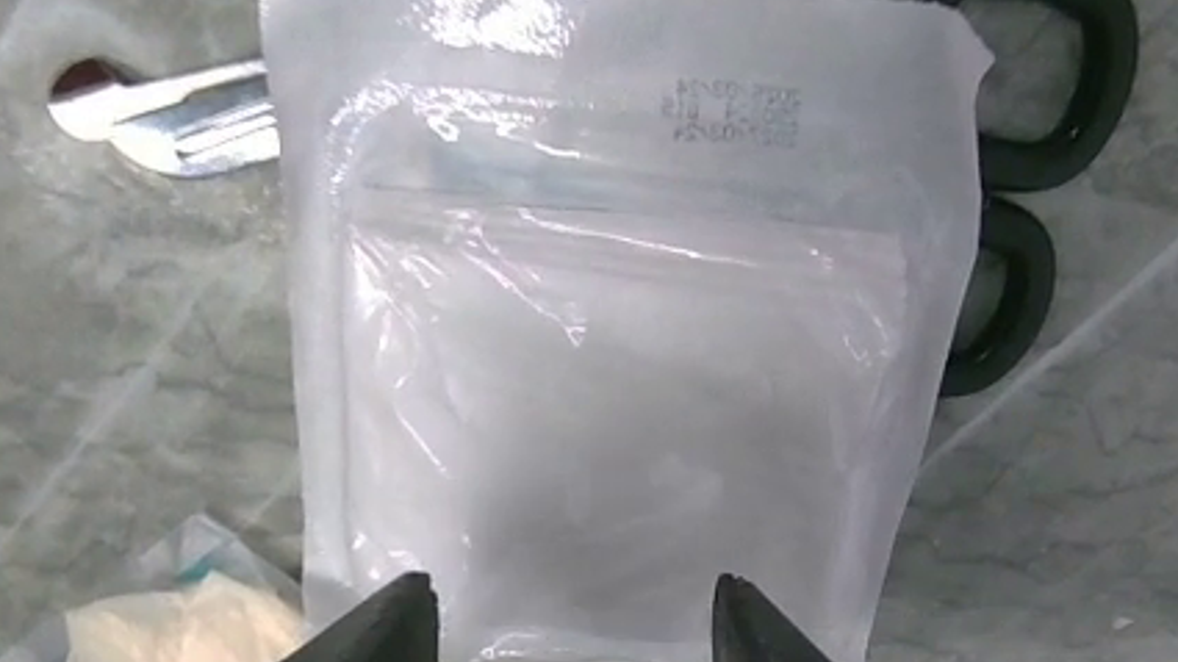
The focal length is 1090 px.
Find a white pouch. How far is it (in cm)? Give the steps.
Pixel: (636, 234)
Edges: (292, 298), (951, 336)
Span in pixels = sqrt((951 - 292)^2 + (336 - 298)^2) = 660 px
Actual span: about 9.7 cm
Distance from the camera = focal length * actual span / span in pixels = 1090 * 9.7 / 660 = 16.0 cm
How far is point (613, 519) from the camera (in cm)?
17.2
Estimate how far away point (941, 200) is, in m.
0.146
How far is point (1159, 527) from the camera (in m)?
0.180
